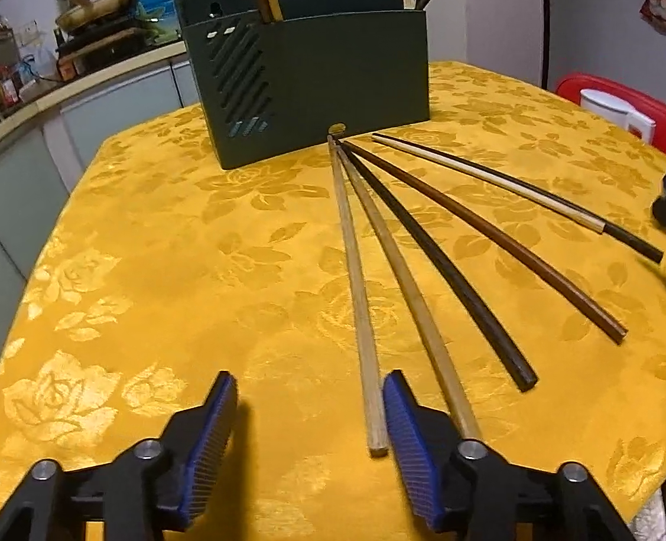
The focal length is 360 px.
From the camera's point of view, is the worktop at <189, 278> more than 350 millimeters away? No
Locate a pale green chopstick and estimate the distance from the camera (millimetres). The camera can't see the pale green chopstick from here.
Locate a pale wooden chopstick and estimate the distance from the camera (millimetres). <355, 278>, 174 millimeters
Please tell me the depth of point <558, 223> as seen from the camera. A rough figure will do. Answer in a sentence. Point <558, 223> lies at roughly 195 millimeters from the camera.
Give the pixel coordinates of a black chopstick. <438, 260>
Which would the camera see as farther away: the dark green utensil holder at <325, 77> or point <25, 406>? Answer in a sentence. Ranking the dark green utensil holder at <325, 77> and point <25, 406> by depth, the farther comes out as the dark green utensil holder at <325, 77>.
What's nearer the camera in this picture, point <293, 462> or point <500, 47>? Answer in a sentence. In the comparison between point <293, 462> and point <500, 47>, the closer to the camera is point <293, 462>.
